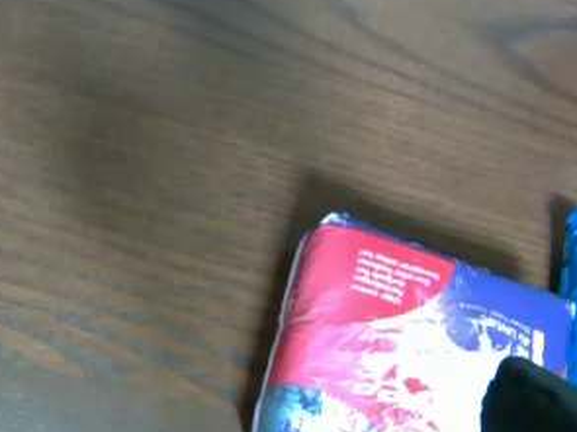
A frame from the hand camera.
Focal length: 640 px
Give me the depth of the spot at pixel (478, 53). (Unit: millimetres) 417 mm
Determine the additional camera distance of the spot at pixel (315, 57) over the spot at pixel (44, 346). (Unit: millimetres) 80 mm
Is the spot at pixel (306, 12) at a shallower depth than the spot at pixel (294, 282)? no
